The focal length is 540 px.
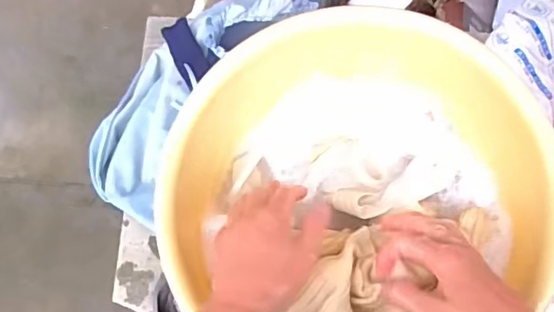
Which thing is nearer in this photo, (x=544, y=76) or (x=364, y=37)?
(x=364, y=37)

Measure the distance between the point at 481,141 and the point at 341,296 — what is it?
242mm

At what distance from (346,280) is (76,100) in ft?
4.373

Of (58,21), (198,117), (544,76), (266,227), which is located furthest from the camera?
(58,21)

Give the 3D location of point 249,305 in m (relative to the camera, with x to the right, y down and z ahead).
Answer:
(-0.022, 0.118, 0.423)

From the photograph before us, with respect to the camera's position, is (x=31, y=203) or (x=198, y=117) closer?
(x=198, y=117)

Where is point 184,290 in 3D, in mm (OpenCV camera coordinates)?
(-85, 124, 500)

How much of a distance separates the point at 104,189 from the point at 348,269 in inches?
27.37

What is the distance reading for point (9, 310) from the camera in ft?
4.870

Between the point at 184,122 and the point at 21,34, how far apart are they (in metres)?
1.448

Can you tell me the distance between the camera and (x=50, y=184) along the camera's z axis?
1.563m

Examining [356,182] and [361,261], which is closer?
[361,261]

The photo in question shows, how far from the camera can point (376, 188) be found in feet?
1.983

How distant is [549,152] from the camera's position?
0.493 metres

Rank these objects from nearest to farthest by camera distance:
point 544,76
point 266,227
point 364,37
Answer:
point 266,227 < point 364,37 < point 544,76

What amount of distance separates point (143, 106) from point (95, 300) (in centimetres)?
69.1

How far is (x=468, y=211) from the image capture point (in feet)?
1.858

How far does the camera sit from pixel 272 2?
1.007 m

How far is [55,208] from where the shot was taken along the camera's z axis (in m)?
1.538

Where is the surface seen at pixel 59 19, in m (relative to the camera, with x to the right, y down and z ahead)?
(-0.680, -0.423, 1.782)

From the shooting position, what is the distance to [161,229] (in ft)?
1.676

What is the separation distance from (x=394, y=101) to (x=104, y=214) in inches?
44.67

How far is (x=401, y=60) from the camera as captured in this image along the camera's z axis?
61.2 cm
